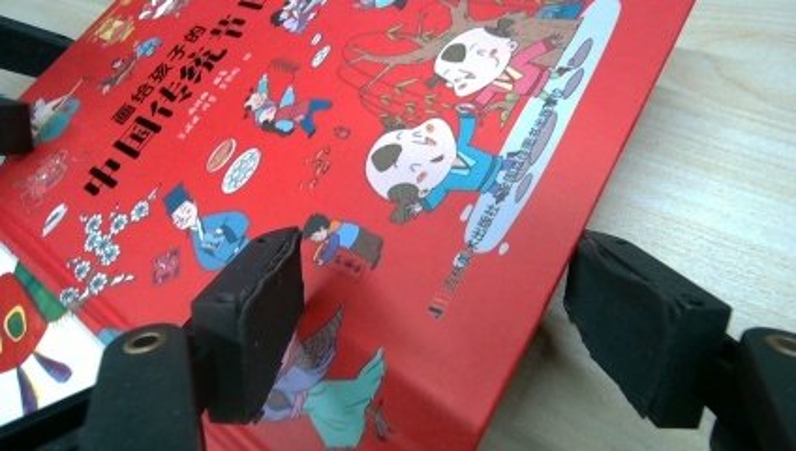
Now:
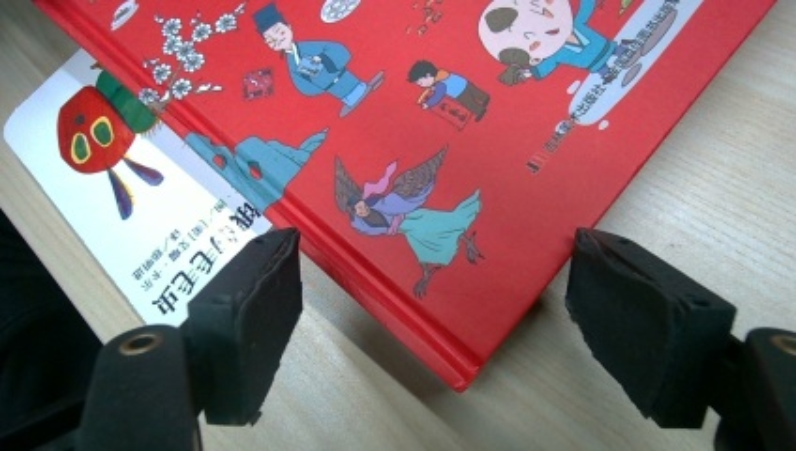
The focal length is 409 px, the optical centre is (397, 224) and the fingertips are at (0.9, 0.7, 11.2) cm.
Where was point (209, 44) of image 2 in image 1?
[124, 234]
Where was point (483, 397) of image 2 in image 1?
out of view
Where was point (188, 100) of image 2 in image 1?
[103, 295]
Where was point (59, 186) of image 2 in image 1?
out of view
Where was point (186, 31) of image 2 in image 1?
[105, 225]
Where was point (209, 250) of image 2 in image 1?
out of view
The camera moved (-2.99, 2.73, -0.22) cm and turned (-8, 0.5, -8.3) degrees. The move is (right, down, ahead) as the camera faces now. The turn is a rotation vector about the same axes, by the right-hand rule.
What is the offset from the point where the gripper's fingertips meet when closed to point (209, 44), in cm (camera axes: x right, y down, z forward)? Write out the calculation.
Match in image 1: (124, 234)
Lens distortion: small
With the camera's turn undone = (124, 234) rotated by (8, -0.5, 8.3) degrees = (121, 136)
Parallax in y = 136 - 44 = 92 px
Pixels from centre = 136 - 224 = -88 px
Depth = (focal length · move down - pixels from centre · move ahead) / parallax = (409 · 2.73 - (-88) · (-0.22)) / 92 = (1116.57 - 19.36) / 92 = 1097.21 / 92 = 11.9 cm
Right of the camera = (x - centre x) · depth / focal length = (209 - 397) · 11.9 / 409 = -5.5 cm
Down from the camera = (y - centre y) · depth / focal length = (44 - 224) · 11.9 / 409 = -5.2 cm
Offset = (right, down, depth) - fingertips = (-5.5, -5.2, 11.9) - (0.9, 0.7, 11.2) = (-6.4, -5.9, 0.7) cm
Would the fingertips close on that exact spot? no
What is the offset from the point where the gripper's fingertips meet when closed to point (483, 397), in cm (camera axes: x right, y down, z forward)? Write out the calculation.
Match in image 1: out of view, so can't triangulate
Estimated depth ≈ 10.6 cm
Right of the camera = (x - centre x) · depth / focal length = (483 - 397) · 10.6 / 409 = 2.2 cm
Down from the camera = (y - centre y) · depth / focal length = (397 - 224) · 10.6 / 409 = 4.5 cm
Offset = (right, down, depth) - fingertips = (2.2, 4.5, 10.6) - (0.9, 0.7, 11.2) = (1.3, 3.8, -0.6) cm
Would the fingertips close on that exact spot? no
